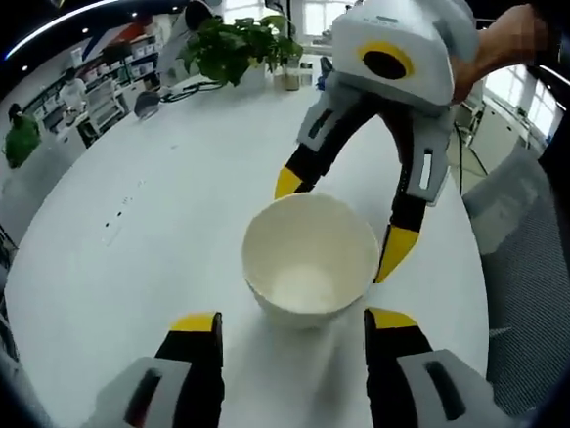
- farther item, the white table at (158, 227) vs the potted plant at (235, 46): potted plant
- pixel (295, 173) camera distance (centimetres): 15.5
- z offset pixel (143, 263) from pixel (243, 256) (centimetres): 11.6
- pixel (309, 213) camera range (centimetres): 11.5
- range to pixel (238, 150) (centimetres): 36.6
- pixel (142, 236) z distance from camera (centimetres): 24.9
